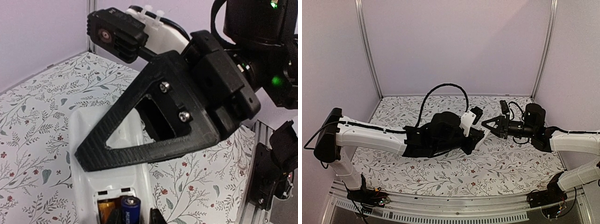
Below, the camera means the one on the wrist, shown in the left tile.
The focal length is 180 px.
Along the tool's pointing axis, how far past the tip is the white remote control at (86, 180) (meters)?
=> 0.012 meters
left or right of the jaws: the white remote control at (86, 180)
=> Left
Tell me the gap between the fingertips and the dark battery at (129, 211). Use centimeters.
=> 1.2 centimeters
